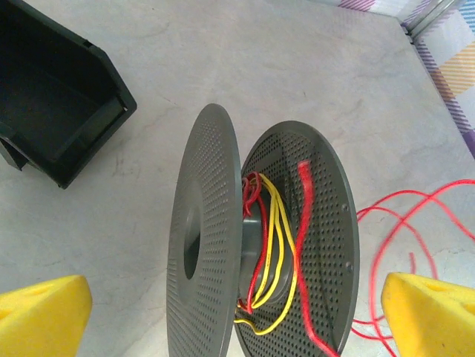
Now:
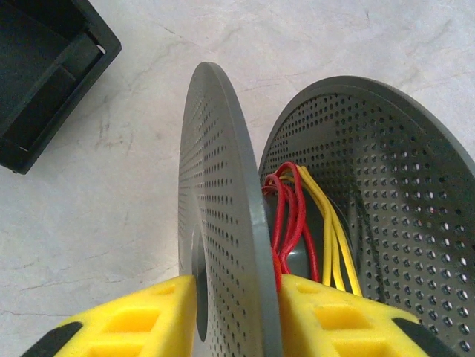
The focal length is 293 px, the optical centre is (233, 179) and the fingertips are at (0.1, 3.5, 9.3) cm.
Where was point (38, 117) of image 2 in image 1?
[80, 149]
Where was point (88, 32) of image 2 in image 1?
[118, 96]
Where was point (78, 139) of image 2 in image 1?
[99, 170]
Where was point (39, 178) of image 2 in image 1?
[69, 197]
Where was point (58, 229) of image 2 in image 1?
[81, 235]
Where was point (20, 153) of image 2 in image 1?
[65, 172]
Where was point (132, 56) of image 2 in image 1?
[141, 115]
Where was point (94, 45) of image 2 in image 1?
[120, 105]
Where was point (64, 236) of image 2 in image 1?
[85, 241]
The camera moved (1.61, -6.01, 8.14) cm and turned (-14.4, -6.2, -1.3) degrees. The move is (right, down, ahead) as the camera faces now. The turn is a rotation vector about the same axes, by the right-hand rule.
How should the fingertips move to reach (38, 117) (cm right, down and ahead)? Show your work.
Same point in image 1: (80, 149)
Lens distortion: small
With the camera's turn undone = (80, 149) rotated by (14.4, 6.2, 1.3) degrees = (112, 71)
Parallax in x = 112 - 38 = 74 px
Pixels from centre = 112 - 233 = -121 px
Depth = (focal length * move right - pixels from centre * move ahead) / parallax = (293 * 1.61 - (-121) * 8.14) / 74 = (471.73 - (-984.94)) / 74 = 1456.67 / 74 = 19.7 cm
Right of the camera ≈ -13.3 cm
Down from the camera ≈ -4.2 cm
From the fingertips = (right, down, depth) - fingertips = (-13.3, -4.2, 19.7) - (0.1, 3.5, 9.3) = (-13.4, -7.7, 10.4) cm
Would closing now pinch that exact spot? no
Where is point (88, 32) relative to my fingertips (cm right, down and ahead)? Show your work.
Same point in image 1: (118, 96)
Lens distortion: small
With the camera's turn undone = (118, 96) rotated by (14.4, 6.2, 1.3) degrees = (146, 11)
Parallax in x = 146 - 88 = 58 px
Pixels from centre = 146 - 233 = -87 px
Depth = (focal length * move right - pixels from centre * move ahead) / parallax = (293 * 1.61 - (-87) * 8.14) / 58 = (471.73 - (-708.18)) / 58 = 1179.91 / 58 = 20.3 cm
Right of the camera ≈ -10.2 cm
Down from the camera ≈ -10.3 cm
From the fingertips = (right, down, depth) - fingertips = (-10.2, -10.3, 20.3) - (0.1, 3.5, 9.3) = (-10.3, -13.8, 11.0) cm
Would closing now pinch that exact spot? no
